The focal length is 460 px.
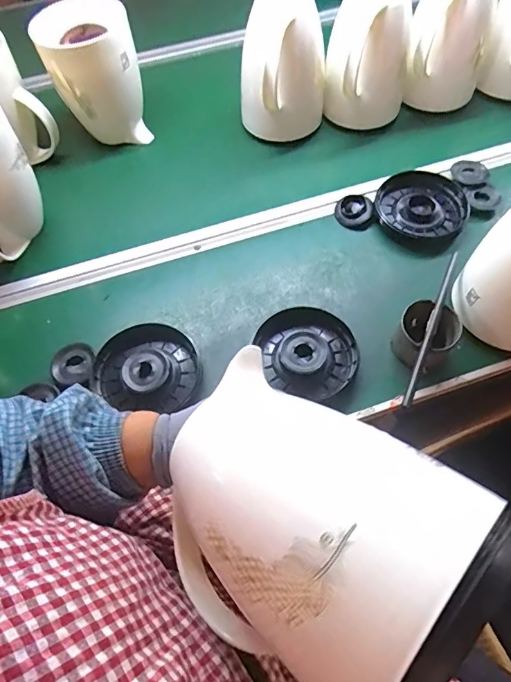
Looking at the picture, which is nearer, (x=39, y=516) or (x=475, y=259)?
(x=39, y=516)

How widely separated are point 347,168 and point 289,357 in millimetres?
413

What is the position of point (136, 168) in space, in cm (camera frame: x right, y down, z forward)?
(-19.9, -29.0, 76.5)

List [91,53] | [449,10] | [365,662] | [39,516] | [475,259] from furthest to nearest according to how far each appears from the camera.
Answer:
[449,10]
[91,53]
[475,259]
[39,516]
[365,662]

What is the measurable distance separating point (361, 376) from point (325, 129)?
0.47 metres

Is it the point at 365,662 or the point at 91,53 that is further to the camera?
the point at 91,53

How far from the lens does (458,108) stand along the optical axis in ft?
2.71

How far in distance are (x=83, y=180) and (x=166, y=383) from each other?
14.93 inches

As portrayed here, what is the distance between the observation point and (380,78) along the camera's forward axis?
0.74 meters

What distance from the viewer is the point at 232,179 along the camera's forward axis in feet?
2.59

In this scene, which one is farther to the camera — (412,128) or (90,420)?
(412,128)

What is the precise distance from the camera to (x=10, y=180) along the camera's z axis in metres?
0.59

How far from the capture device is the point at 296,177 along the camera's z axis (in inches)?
31.55

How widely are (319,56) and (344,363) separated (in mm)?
490

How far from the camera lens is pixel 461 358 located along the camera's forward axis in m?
0.60

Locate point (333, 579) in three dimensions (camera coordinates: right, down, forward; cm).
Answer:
(3.8, 11.5, 22.0)

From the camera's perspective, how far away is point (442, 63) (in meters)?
0.76

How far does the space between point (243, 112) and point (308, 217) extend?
0.23 m

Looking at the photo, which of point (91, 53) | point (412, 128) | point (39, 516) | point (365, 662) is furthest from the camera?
point (412, 128)

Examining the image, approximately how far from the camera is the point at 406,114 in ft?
2.69

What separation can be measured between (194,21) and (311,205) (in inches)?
25.31

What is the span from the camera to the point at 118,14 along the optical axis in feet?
2.18

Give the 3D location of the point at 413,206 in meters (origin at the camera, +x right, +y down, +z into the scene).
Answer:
(0.245, -0.209, 0.706)
